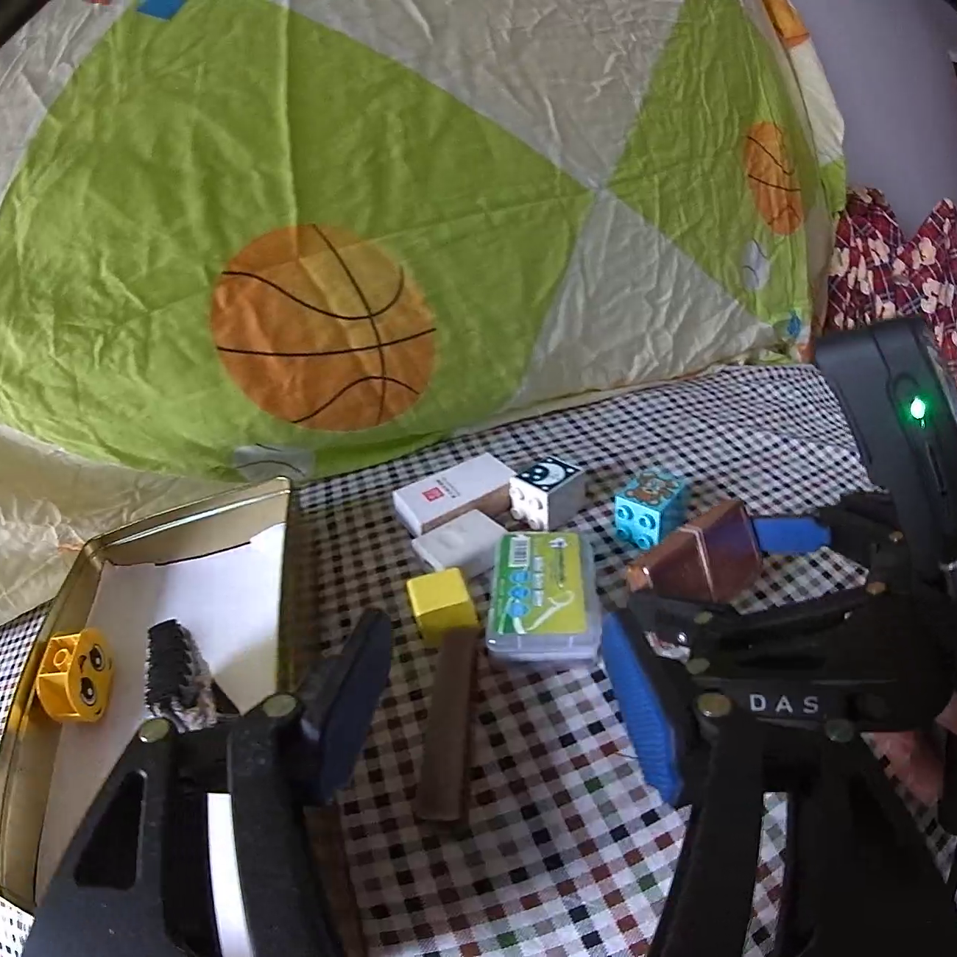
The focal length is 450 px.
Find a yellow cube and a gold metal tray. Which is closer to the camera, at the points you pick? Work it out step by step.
Yellow cube: pixel (441, 603), depth ≈ 21.0 cm
Gold metal tray: pixel (216, 523), depth ≈ 28.0 cm
Depths: 21.0 < 28.0
Closer to the camera: yellow cube
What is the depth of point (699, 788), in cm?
6.1
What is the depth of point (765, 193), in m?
0.37
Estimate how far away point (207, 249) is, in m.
0.20
